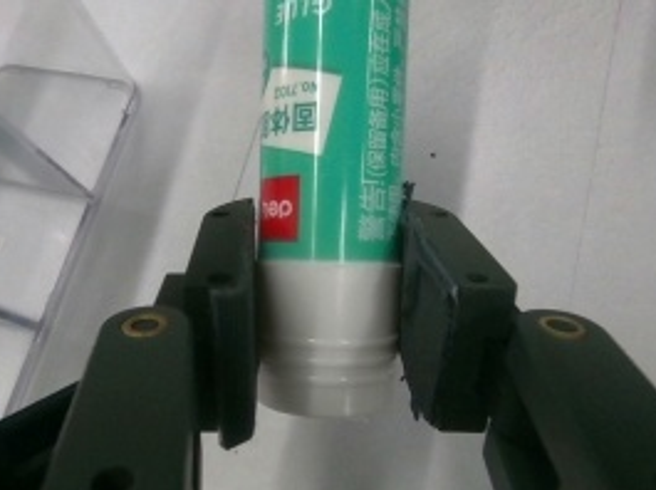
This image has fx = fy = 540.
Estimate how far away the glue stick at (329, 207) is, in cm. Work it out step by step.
Actual size ≈ 2.3 cm
Edges: (256, 206), (402, 208)
Apparent size = sqrt((402 - 256)^2 + (208 - 206)^2) = 146 px
Depth = focal length * actual size / apparent size = 540 * 2.3 / 146 = 8.5 cm
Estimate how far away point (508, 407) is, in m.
0.07
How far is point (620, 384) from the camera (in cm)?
5.8
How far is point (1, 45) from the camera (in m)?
0.19
